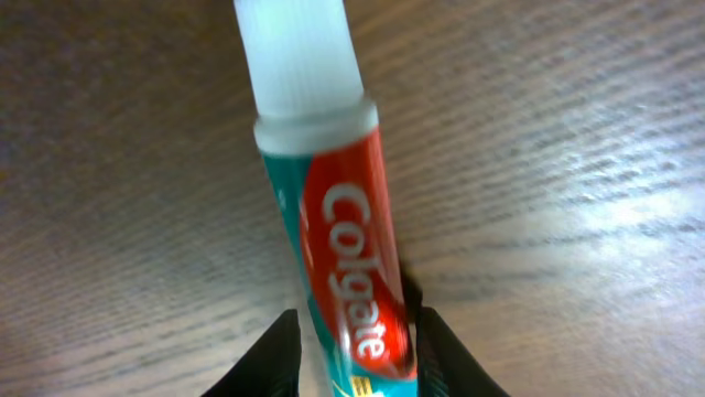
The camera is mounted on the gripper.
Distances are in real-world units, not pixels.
Prompt: Based on this photo, what's the distance between the spot at (497, 255) and the spot at (541, 323)?
Response: 2.8 cm

Prompt: For this image, determine the depth of the spot at (44, 21).
Response: 7.3 cm

Prompt: I'd like to know the distance between the spot at (76, 234) and the spot at (44, 21).
Response: 5.7 cm

Prompt: Say the depth of the spot at (320, 153).
Response: 6.4 cm

Prompt: I'm wondering how far the spot at (543, 321) is from the spot at (320, 153).
Response: 8.0 cm

Prompt: Along the viewing direction, how far away is the spot at (21, 87)?
Response: 8.1 cm

Prompt: I'd like the distance from the camera to the spot at (497, 255).
Response: 8.9 cm

